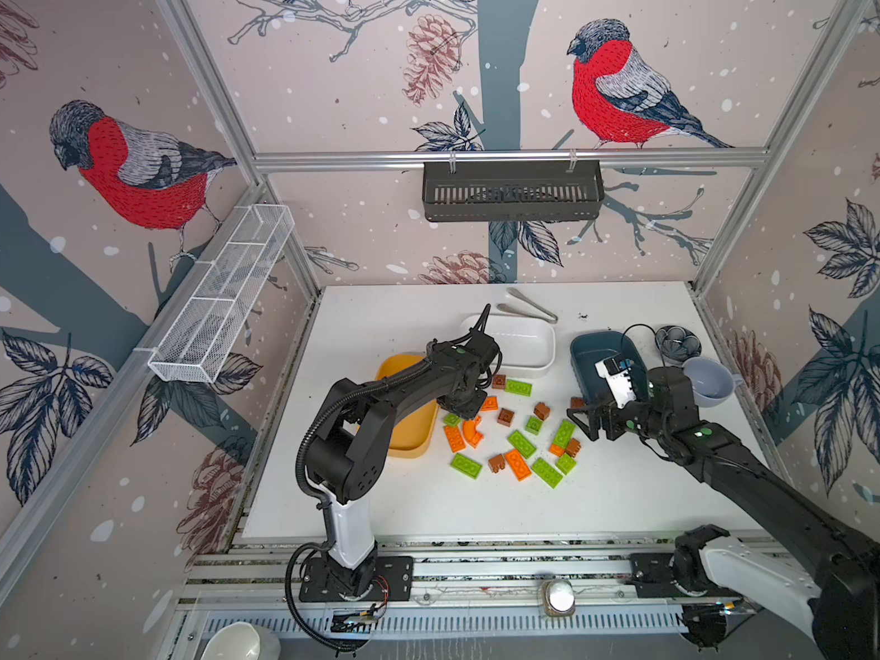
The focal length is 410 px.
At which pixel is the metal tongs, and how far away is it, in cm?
(524, 305), 121.4 cm
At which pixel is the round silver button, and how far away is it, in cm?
(559, 595), 63.5 cm
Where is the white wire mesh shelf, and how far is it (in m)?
(220, 292), 0.806 m
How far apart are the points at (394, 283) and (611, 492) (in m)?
0.851
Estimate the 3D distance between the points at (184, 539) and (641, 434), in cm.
85.7
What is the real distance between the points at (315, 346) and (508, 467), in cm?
62.0
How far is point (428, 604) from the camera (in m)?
0.722
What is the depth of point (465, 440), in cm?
92.2
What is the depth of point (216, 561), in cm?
77.8
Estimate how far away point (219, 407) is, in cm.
85.9
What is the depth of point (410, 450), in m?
0.850
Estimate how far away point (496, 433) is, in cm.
93.8
